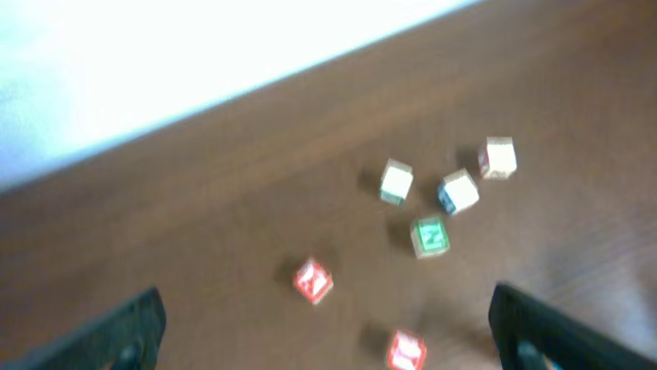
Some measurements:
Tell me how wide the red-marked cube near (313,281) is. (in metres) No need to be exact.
0.04 m
